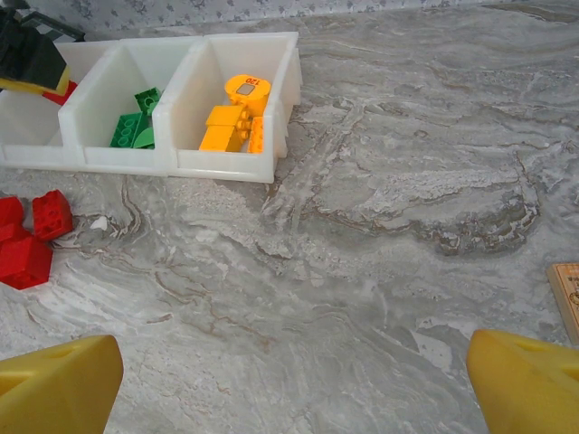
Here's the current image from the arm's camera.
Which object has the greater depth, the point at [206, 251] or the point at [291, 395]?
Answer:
the point at [206, 251]
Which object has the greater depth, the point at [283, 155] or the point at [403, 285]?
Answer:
the point at [283, 155]
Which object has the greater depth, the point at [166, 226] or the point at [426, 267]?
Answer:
the point at [166, 226]
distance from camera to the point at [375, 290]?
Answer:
approximately 0.306 meters
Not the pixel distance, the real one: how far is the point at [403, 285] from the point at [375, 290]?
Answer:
approximately 0.025 meters
